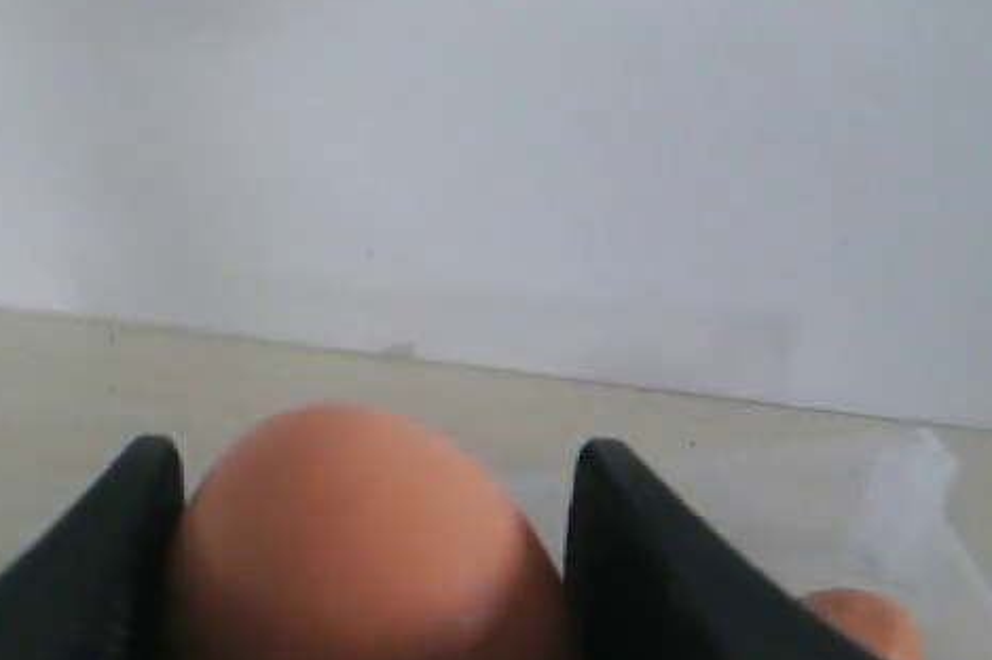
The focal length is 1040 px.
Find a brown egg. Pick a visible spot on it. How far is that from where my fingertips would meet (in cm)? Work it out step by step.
Where the fingertips would meet: pixel (383, 513), depth ~ 12.0 cm
Brown egg: pixel (371, 622), depth ~ 9.1 cm
Forward = object depth - fingertip depth = 9.1 - 12.0 = -2.9 cm
Right of the fingertips ~ -0.1 cm
Down from the fingertips ~ 0.2 cm
Total distance = sqrt(forward**2 + right**2 + down**2) = sqrt((-2.9)**2 + (-0.1)**2 + 0.2**2) = 2.9 cm
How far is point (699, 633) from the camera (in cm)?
7.9
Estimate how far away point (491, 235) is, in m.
0.530
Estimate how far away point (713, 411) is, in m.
0.538
